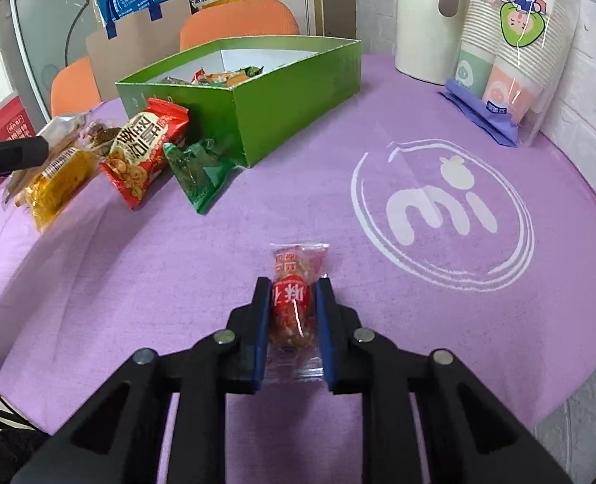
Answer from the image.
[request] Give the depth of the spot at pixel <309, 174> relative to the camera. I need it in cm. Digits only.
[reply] 19.4
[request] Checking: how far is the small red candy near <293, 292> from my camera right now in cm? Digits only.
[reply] 11.2
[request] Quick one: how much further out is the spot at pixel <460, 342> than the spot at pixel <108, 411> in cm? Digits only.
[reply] 6.3
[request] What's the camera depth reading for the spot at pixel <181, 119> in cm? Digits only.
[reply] 19.3
